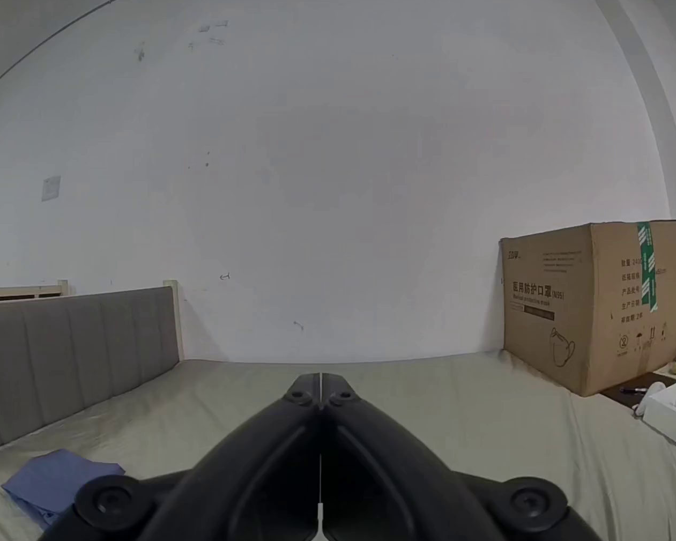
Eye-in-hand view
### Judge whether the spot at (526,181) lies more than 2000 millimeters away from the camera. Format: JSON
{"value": false}

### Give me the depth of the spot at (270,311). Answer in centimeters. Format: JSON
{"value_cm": 132.9}

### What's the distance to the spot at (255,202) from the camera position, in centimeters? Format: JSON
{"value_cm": 132.3}

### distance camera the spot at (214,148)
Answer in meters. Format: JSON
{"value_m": 1.330}

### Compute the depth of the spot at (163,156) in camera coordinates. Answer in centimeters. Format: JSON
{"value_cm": 134.6}

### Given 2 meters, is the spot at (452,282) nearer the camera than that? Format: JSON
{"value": true}

